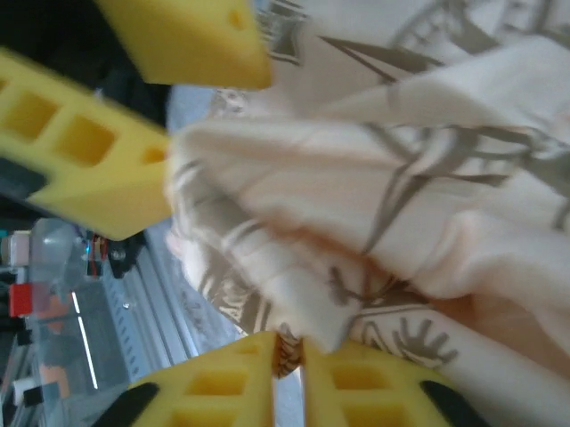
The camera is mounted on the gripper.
how do i move the hand so it points straight at the cloth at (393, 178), left/right and up/down
(a) left 2.4 cm, down 4.5 cm
(b) right 2.4 cm, up 4.5 cm
(c) left 2.4 cm, up 4.5 cm
(d) right 2.4 cm, down 4.5 cm
b
What is the depth gap between the gripper fingertips and the cloth, along the approach direction only?
0.6 cm.
